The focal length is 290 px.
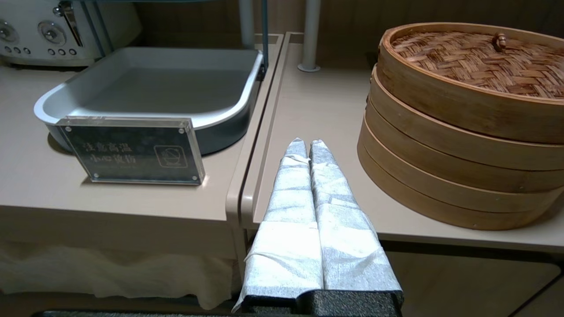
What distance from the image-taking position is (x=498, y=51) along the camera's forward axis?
1.020 ft

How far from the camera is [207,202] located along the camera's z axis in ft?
1.049

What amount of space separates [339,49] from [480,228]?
49.8cm

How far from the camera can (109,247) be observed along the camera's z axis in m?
0.354

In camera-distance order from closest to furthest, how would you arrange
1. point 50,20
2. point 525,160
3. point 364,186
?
point 525,160
point 364,186
point 50,20

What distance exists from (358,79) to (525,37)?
0.869 ft

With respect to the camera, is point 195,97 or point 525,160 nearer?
point 525,160

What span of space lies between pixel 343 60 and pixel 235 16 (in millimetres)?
293

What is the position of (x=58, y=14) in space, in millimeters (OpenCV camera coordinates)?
(-403, -265, 511)

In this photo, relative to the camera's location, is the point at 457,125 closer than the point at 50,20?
Yes

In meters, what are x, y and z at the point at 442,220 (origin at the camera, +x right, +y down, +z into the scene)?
(0.179, 0.065, 0.319)

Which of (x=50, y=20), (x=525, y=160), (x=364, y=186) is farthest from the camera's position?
(x=50, y=20)

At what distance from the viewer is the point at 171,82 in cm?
53.6

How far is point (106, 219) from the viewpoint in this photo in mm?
319

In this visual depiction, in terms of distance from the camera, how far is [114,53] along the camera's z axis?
54.4 centimetres

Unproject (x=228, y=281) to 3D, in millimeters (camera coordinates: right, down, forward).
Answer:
(-72, 160, 382)

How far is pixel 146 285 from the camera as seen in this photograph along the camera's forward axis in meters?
0.399

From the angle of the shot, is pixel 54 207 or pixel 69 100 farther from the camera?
pixel 69 100

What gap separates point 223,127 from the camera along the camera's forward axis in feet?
1.247

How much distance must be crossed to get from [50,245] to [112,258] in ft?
0.266

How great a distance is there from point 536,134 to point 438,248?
0.488 feet

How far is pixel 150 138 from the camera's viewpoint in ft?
1.006

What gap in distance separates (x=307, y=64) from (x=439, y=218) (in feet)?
1.358
